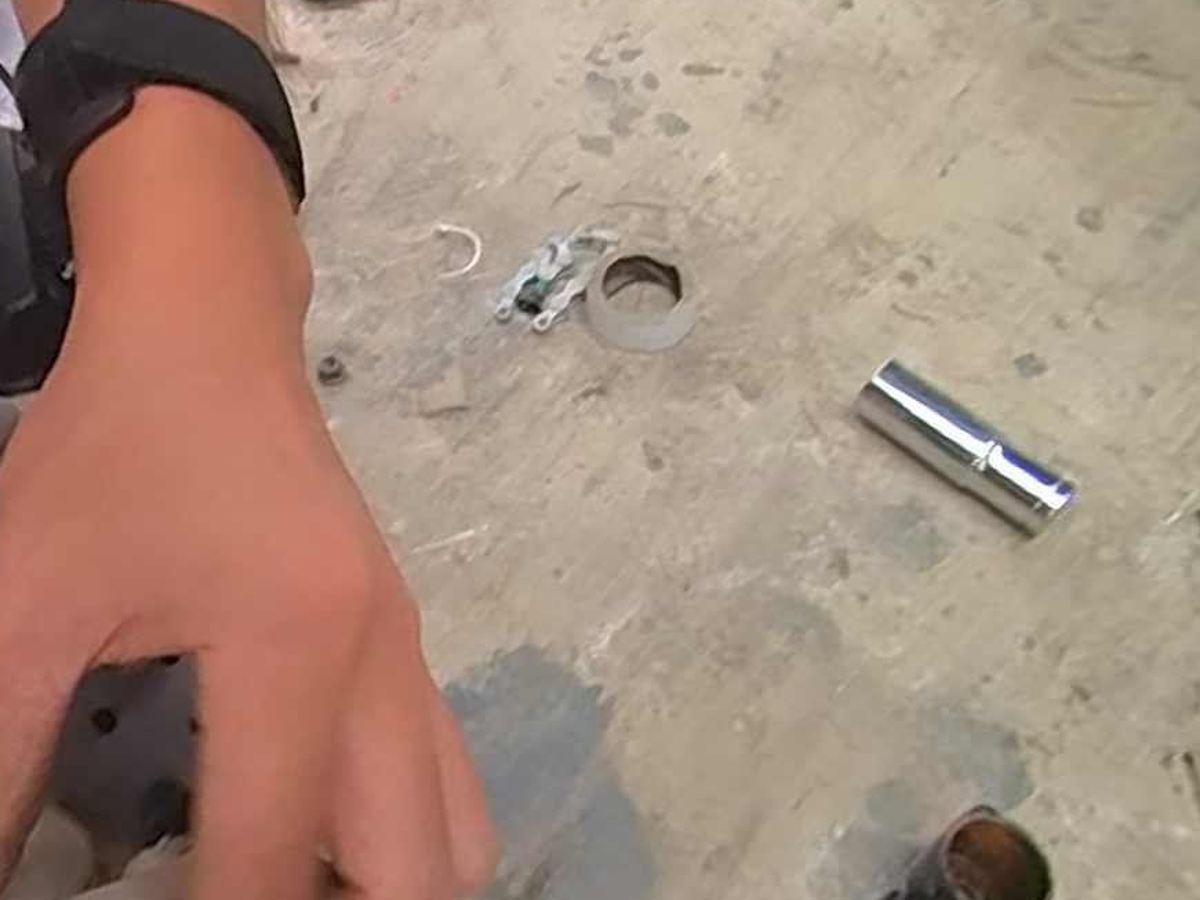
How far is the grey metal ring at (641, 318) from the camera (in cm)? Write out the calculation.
Opposite edges: (583, 308), (696, 308)
True size ≈ 4.9 cm
Size in pixels = 696 − 583 = 113 px
Focal length ≈ 1040 px
Depth = focal length × true size ÷ size in pixels = 1040 × 4.9 ÷ 113 = 45.1 cm
